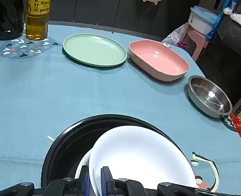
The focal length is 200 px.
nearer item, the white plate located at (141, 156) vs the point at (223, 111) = white plate located at (141, 156)
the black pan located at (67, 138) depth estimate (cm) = 19.6
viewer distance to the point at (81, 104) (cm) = 30.3
